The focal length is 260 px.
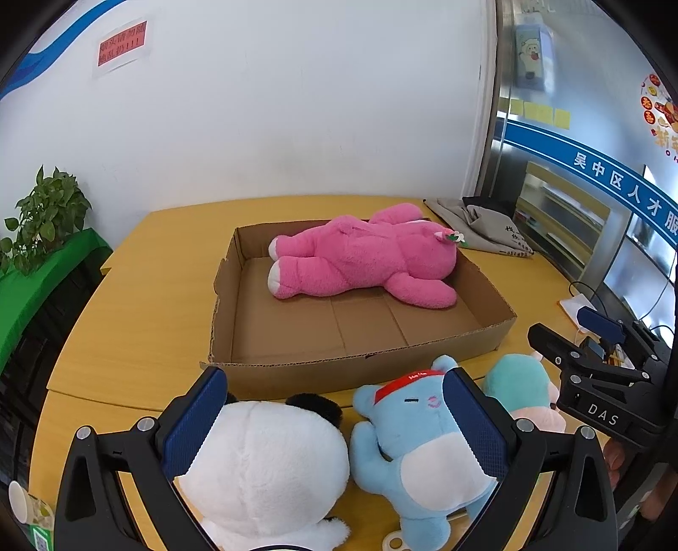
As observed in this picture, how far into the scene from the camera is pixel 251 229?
49.9cm

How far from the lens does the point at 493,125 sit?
0.764 meters

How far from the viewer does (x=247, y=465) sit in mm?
152

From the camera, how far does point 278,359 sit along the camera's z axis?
0.357 meters

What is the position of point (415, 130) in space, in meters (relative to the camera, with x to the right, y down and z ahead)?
(0.296, -0.601, 0.796)

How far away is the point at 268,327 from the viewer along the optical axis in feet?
1.321

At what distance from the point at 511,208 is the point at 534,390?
0.940m

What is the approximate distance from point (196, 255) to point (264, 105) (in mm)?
539

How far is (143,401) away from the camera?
0.915 ft

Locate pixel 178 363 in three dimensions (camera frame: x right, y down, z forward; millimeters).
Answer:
(-245, 110, 341)

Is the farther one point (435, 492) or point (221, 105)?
point (221, 105)

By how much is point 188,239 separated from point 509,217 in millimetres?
1121

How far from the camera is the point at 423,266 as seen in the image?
0.450m

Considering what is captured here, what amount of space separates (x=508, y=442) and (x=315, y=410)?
0.649 ft

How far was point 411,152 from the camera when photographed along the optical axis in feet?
2.798

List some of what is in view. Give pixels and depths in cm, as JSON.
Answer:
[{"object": "yellow table", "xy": [136, 322], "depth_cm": 38.9}]

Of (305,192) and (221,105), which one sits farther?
(305,192)

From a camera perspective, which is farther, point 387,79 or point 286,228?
point 387,79
